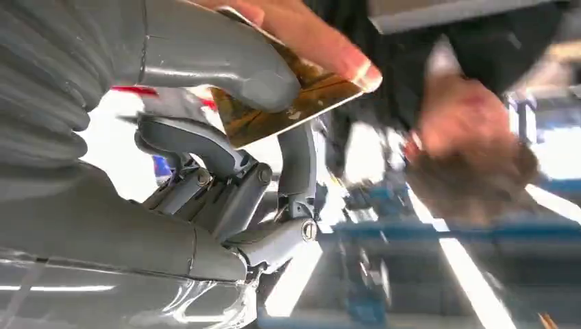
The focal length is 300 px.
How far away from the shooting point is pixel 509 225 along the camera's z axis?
3.55m

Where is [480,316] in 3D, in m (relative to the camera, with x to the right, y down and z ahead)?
(1.331, 1.048, 2.058)

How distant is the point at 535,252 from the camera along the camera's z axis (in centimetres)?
310.9

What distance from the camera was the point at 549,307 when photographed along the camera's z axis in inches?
97.12

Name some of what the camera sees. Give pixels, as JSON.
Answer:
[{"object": "thin gold-brown card", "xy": [301, 96]}]

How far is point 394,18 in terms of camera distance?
0.584ft

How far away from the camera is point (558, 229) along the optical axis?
3.33m

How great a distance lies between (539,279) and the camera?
2751 millimetres

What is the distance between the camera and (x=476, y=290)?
233.8cm

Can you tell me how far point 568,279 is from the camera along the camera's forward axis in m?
2.70

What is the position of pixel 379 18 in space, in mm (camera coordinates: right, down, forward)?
(53, -88, 175)
